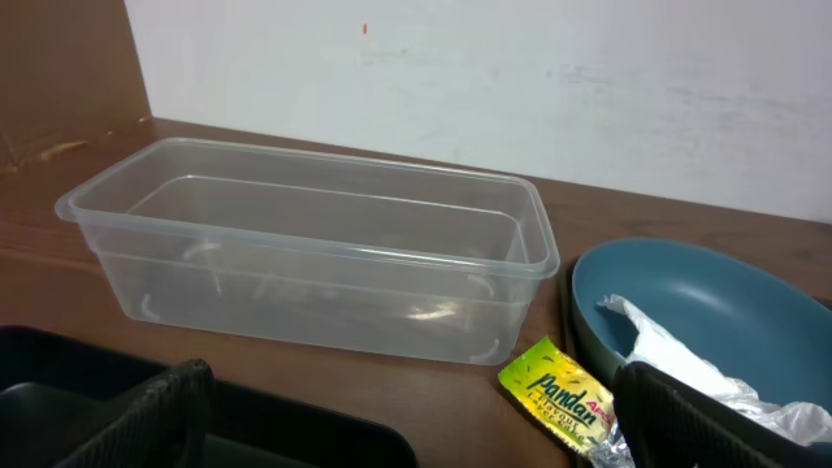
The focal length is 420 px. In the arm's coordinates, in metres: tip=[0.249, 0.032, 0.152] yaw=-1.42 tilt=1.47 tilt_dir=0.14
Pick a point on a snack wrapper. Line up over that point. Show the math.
Snack wrapper: at (553, 388)
Going straight down, the gripper lands: below the image
Offset right in the image: about 0.101 m
Offset up in the image: about 0.113 m
Image right, in the arm's axes = (cos(yaw), sin(yaw)) = (cos(-1.42), sin(-1.42)) = (0.150, -0.989)
Image up, in the arm's axes = (-sin(yaw), cos(yaw)) = (0.989, 0.150)
Move = offset right * image right + offset up * image up = 0.101 * (0.150, -0.989) + 0.113 * (0.989, 0.150) = (0.127, -0.083) m
Goal = tip + move = (0.249, 0.032) + (0.127, -0.083) = (0.376, -0.051) m
Distance to move = sqrt(0.127^2 + (-0.083)^2) = 0.152 m
Lined up before moving (within 0.02 m)? 0.152 >= 0.02, so no
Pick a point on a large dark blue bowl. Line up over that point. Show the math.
Large dark blue bowl: at (755, 326)
Going straight down, the gripper lands: below the image
Offset right in the image: about 0.294 m
Offset up in the image: about 0.190 m
Image right, in the arm's axes = (cos(yaw), sin(yaw)) = (cos(-1.42), sin(-1.42)) = (0.150, -0.989)
Image up, in the arm's axes = (-sin(yaw), cos(yaw)) = (0.989, 0.150)
Move = offset right * image right + offset up * image up = 0.294 * (0.150, -0.989) + 0.190 * (0.989, 0.150) = (0.232, -0.262) m
Goal = tip + move = (0.249, 0.032) + (0.232, -0.262) = (0.481, -0.230) m
Distance to move = sqrt(0.232^2 + (-0.262)^2) = 0.350 m
Lined up before moving (within 0.02 m)? 0.350 >= 0.02, so no
